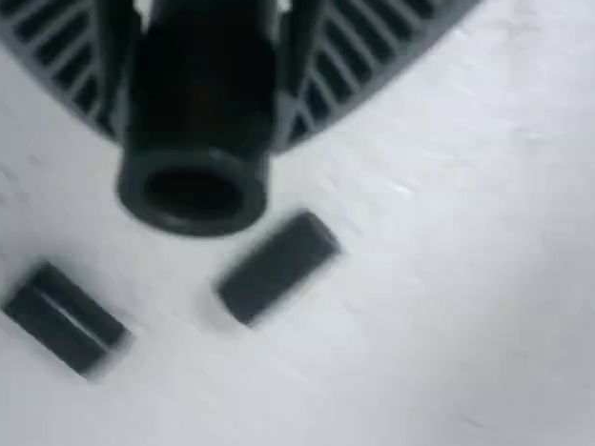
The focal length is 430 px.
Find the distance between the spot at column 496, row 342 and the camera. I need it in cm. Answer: 24.7 centimeters
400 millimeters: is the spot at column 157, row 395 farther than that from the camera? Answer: no
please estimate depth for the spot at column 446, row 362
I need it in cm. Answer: 24.7 centimeters
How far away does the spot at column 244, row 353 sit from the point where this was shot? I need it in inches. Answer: 10.1 inches
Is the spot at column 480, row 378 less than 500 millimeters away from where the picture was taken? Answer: yes
